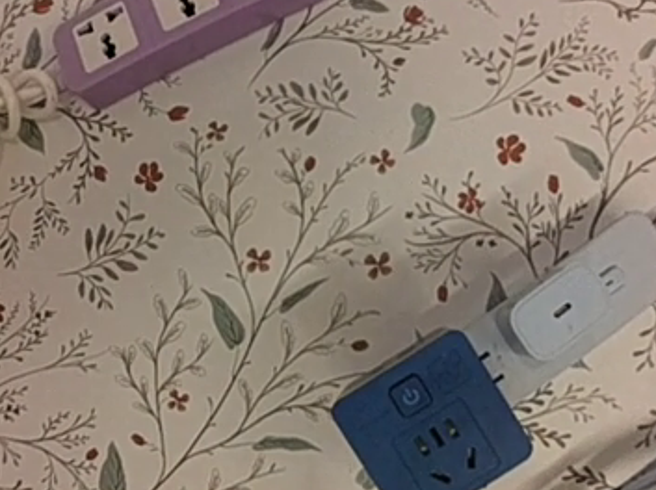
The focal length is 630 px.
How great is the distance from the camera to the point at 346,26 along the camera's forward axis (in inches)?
13.49

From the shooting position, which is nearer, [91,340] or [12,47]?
[91,340]

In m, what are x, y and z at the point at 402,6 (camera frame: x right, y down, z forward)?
(0.042, -0.135, 0.341)

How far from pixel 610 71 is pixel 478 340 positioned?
0.17 metres

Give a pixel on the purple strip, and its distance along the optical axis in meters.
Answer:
[188, 8], 0.322 meters

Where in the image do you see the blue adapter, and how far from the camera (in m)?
(432, 437), 0.228 m

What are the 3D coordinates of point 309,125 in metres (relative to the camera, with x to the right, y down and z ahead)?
(-0.010, -0.065, 0.337)

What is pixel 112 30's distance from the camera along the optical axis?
0.33 meters

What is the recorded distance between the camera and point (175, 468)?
322mm

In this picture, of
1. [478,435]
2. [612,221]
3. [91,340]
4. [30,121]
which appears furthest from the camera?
[30,121]

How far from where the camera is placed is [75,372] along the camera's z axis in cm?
33.4

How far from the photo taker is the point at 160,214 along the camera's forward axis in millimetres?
340

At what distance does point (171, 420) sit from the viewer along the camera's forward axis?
0.33 meters

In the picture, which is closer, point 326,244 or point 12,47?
point 326,244

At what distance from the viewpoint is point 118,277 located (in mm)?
338

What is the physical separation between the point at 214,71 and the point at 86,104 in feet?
0.27

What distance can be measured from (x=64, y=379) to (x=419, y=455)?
0.699ft

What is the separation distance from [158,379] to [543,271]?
0.692ft

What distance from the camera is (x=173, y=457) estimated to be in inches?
12.70
